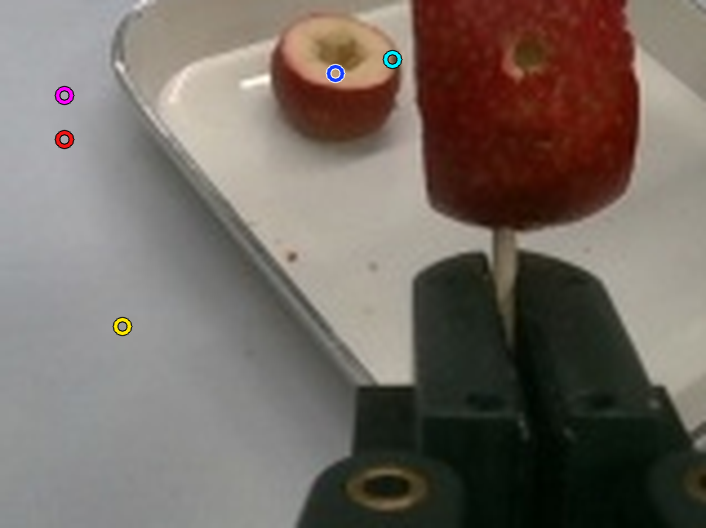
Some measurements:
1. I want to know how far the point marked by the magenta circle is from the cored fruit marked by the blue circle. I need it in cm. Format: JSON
{"estimate_cm": 6.3}
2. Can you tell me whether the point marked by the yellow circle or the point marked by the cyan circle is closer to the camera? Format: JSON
{"estimate": "point marked by the yellow circle"}
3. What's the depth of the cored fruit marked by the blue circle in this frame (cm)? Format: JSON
{"estimate_cm": 21.0}
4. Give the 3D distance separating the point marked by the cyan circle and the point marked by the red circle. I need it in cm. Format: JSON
{"estimate_cm": 7.4}
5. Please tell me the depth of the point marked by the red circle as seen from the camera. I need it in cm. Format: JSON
{"estimate_cm": 21.4}
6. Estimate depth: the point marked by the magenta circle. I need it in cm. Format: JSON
{"estimate_cm": 22.4}
